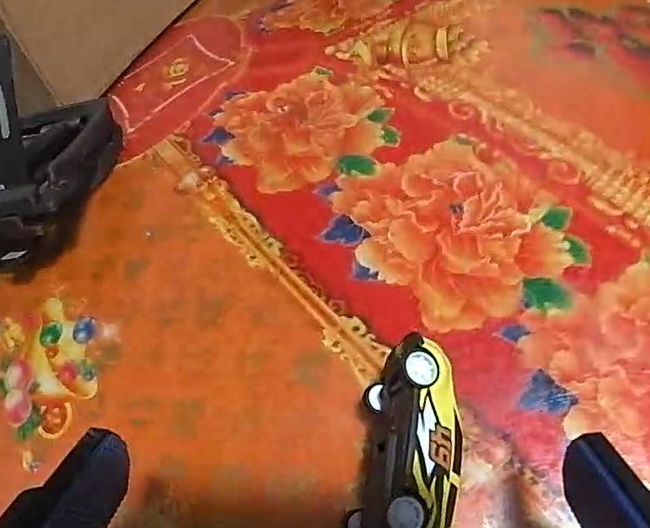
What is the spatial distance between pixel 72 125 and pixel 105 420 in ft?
0.614

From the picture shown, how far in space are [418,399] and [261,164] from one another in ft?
0.509

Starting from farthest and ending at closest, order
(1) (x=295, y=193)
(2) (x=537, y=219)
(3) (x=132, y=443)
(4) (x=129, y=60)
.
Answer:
(4) (x=129, y=60) → (1) (x=295, y=193) → (2) (x=537, y=219) → (3) (x=132, y=443)

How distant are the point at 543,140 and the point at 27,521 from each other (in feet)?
0.768

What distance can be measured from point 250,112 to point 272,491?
0.200 meters

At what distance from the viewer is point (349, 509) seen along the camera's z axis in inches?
5.63

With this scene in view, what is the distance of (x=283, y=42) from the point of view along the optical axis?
1.045 ft

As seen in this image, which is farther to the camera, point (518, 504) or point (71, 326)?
point (71, 326)

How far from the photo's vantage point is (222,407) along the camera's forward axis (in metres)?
0.173

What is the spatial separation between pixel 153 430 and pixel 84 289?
0.085 metres

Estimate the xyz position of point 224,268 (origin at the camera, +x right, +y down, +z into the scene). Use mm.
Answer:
(-41, 2, 211)

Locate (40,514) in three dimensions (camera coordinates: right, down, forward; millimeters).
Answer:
(-52, 44, 75)

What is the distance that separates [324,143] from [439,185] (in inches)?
2.48

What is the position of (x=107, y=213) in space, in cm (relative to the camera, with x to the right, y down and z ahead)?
(-11.3, -2.7, 25.0)

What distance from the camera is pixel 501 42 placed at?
0.273 meters

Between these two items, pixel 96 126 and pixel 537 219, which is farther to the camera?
pixel 96 126

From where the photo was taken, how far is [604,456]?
0.092m

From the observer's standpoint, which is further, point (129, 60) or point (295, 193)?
point (129, 60)

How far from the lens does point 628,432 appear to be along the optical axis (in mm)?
135

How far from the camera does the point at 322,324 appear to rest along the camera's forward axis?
185mm

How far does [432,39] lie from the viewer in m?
0.287

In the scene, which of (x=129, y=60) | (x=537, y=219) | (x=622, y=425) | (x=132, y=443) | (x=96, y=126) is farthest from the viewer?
(x=129, y=60)

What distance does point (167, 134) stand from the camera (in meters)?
0.280
